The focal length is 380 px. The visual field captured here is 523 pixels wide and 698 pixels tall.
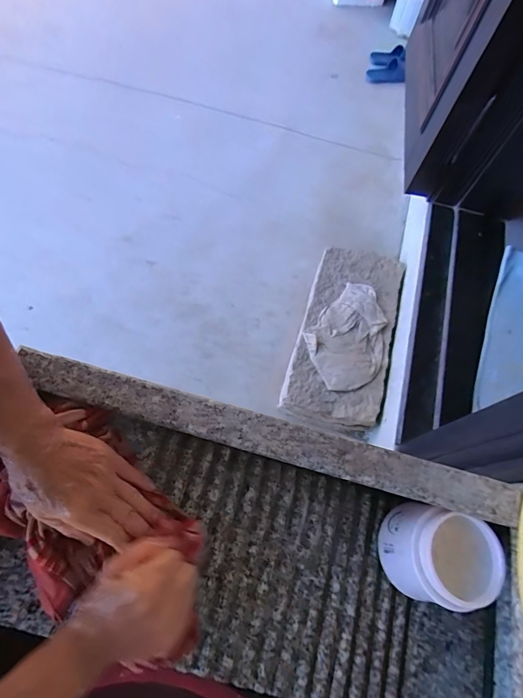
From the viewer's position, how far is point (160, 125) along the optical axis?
1.707m

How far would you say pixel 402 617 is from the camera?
412mm

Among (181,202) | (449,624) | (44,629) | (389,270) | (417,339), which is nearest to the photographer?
(44,629)

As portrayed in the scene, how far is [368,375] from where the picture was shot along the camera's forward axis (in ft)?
3.686

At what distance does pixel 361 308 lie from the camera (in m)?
1.217

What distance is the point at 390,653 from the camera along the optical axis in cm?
39.6

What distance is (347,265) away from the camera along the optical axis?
51.96 inches

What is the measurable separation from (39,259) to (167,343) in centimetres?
53.8

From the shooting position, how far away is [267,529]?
16.15 inches

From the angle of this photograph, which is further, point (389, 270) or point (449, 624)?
point (389, 270)

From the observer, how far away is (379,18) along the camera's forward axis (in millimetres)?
2154

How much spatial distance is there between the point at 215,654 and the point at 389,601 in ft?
0.635

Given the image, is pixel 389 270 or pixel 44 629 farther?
pixel 389 270

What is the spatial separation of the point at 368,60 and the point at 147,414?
2.332m

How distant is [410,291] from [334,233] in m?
0.402

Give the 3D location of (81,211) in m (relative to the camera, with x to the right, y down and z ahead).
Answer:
(-0.696, -0.532, 1.483)

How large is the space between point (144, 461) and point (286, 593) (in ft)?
0.665

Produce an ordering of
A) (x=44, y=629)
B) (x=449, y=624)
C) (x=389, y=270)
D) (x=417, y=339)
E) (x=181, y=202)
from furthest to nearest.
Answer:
(x=181, y=202) > (x=389, y=270) > (x=417, y=339) > (x=449, y=624) > (x=44, y=629)

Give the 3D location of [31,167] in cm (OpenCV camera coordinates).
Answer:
(-91.8, -72.2, 152.8)

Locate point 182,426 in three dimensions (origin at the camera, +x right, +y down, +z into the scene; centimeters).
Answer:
(-7.9, 7.8, 37.8)

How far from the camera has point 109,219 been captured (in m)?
1.485

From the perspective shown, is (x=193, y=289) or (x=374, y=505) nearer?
(x=374, y=505)

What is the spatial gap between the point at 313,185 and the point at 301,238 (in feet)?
1.234
